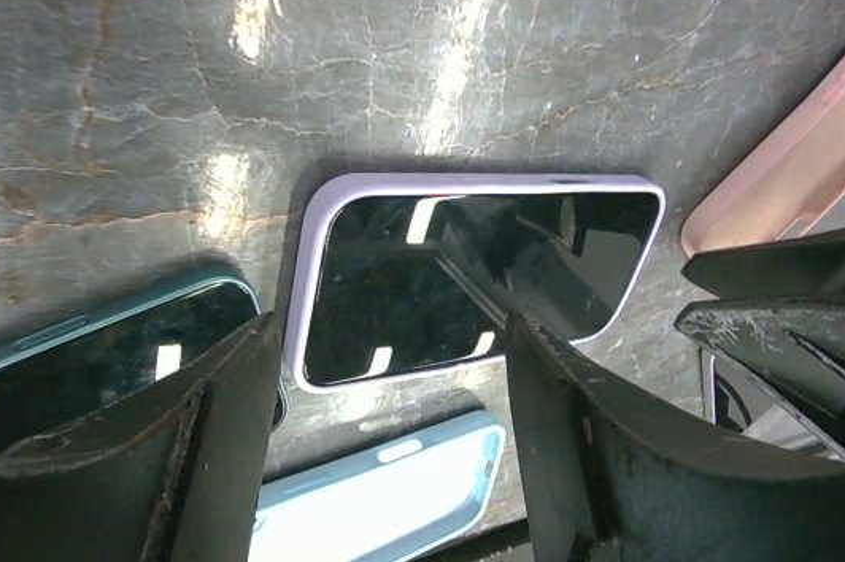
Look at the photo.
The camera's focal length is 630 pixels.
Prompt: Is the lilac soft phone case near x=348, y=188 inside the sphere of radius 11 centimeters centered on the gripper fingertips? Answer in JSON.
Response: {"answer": true}

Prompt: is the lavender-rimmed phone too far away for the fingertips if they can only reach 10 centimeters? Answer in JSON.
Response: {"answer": false}

